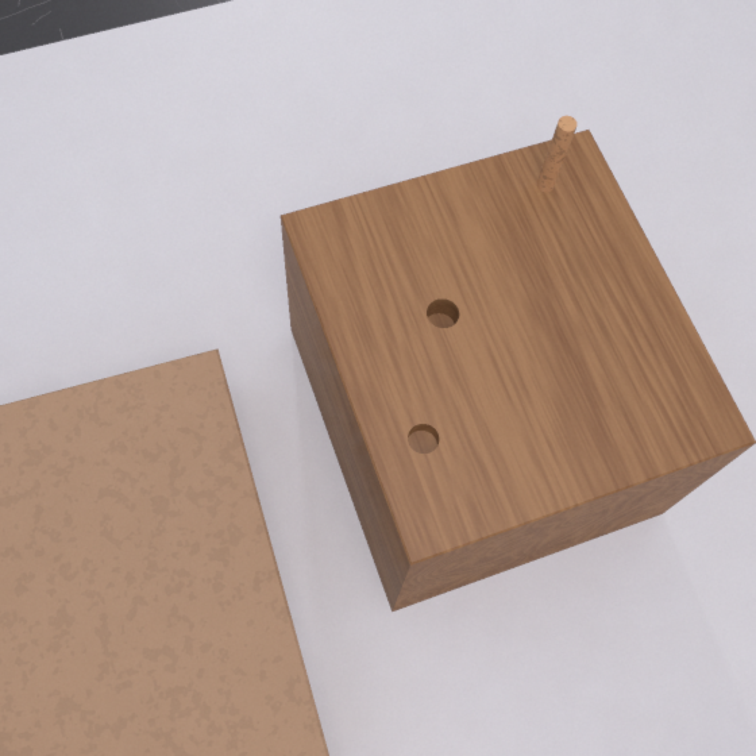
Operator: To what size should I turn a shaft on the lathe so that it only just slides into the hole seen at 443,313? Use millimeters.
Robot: 9 mm
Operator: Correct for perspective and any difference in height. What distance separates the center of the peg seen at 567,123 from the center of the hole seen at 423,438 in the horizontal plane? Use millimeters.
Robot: 87 mm
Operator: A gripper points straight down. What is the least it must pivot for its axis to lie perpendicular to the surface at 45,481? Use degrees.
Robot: 0°
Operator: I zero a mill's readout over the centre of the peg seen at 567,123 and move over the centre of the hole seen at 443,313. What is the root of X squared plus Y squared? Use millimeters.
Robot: 53 mm
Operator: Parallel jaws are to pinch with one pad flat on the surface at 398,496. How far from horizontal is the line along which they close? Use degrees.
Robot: 90°
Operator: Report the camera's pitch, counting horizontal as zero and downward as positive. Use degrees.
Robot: 67°
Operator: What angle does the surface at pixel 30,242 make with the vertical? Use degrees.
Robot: 90°
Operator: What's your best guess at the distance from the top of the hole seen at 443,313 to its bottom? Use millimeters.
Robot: 9 mm
